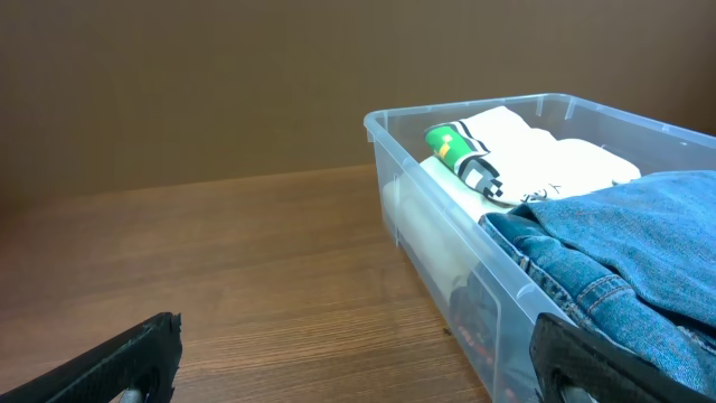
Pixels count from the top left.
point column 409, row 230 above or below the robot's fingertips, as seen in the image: above
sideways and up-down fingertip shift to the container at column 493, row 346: 8 cm right, then 11 cm down
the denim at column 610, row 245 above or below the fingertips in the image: above
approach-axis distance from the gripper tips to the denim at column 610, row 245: 11 cm
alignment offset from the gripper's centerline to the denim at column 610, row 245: 15 cm right, then 5 cm down
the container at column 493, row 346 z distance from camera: 22 cm
